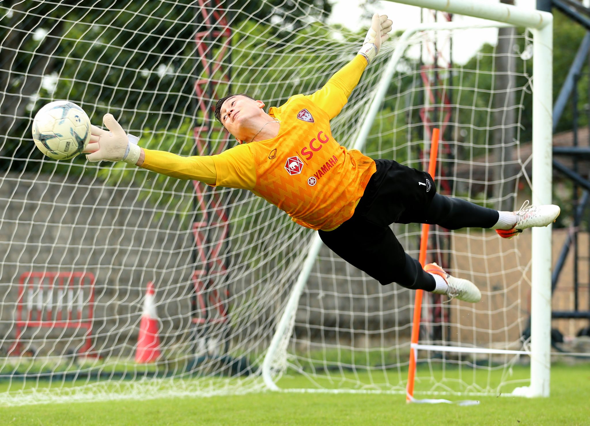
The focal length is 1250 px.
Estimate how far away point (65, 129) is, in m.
5.961
